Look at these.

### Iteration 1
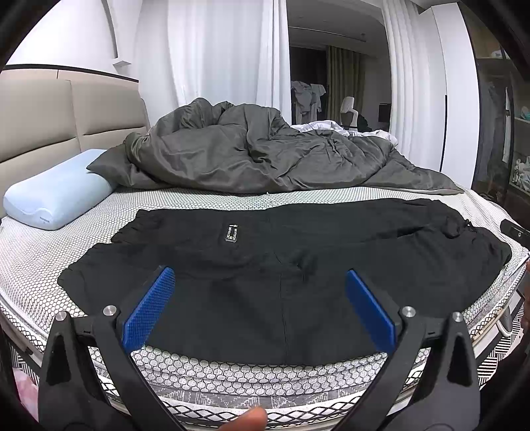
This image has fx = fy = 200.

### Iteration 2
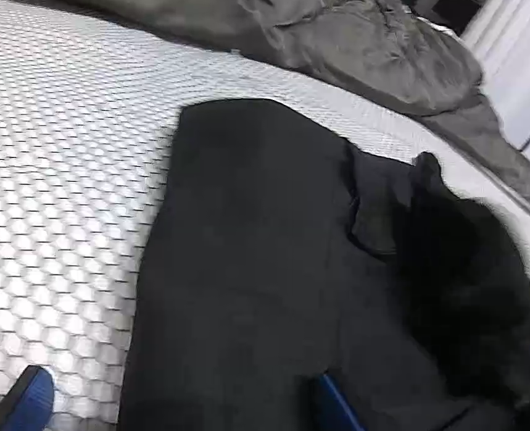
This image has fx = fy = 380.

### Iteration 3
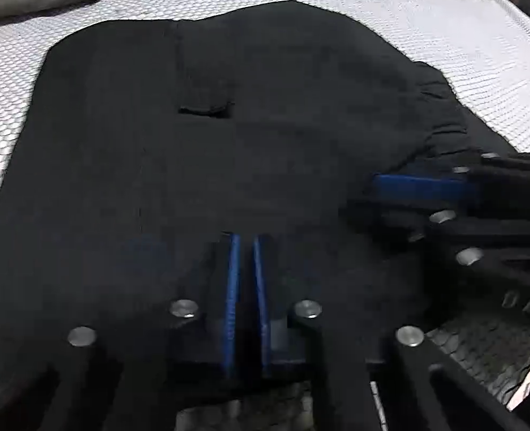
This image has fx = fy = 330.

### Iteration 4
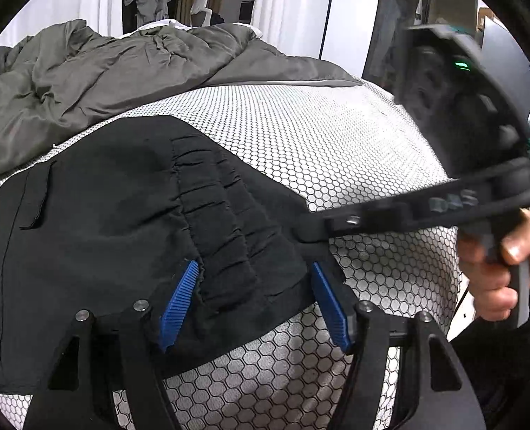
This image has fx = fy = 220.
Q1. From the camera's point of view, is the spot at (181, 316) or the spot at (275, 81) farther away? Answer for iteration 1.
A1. The spot at (275, 81) is further.

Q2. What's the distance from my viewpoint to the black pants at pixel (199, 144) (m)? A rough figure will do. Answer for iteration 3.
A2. It's 0.2 metres away.


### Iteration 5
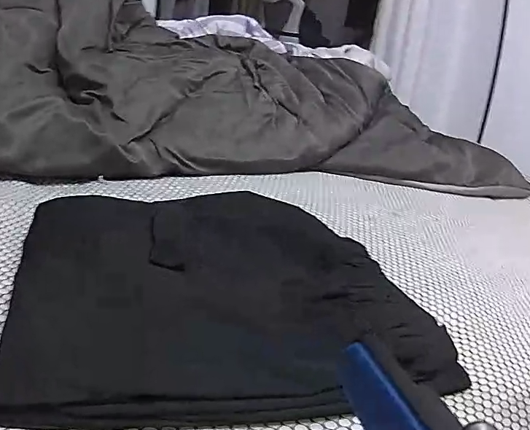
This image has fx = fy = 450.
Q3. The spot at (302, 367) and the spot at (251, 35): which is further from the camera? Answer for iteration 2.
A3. The spot at (251, 35).

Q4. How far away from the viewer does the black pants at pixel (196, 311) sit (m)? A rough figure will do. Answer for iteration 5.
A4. I'd estimate 0.3 metres.

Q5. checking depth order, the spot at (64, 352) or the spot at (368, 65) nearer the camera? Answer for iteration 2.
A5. It's the spot at (64, 352).

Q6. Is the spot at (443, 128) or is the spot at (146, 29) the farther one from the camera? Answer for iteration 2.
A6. The spot at (443, 128) is more distant.

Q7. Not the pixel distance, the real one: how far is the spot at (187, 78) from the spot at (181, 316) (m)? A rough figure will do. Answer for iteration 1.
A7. Looks like 2.2 metres.

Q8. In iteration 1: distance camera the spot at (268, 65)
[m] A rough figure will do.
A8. Its depth is about 1.6 metres.

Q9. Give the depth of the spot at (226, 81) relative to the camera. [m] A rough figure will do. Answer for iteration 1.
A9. 1.8 metres or so.

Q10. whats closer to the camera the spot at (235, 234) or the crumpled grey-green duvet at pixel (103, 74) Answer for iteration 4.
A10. The spot at (235, 234), it seems.

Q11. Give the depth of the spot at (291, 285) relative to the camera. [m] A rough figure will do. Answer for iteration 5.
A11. About 0.4 metres from the camera.

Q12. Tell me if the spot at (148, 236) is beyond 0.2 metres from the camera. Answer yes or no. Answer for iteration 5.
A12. Yes

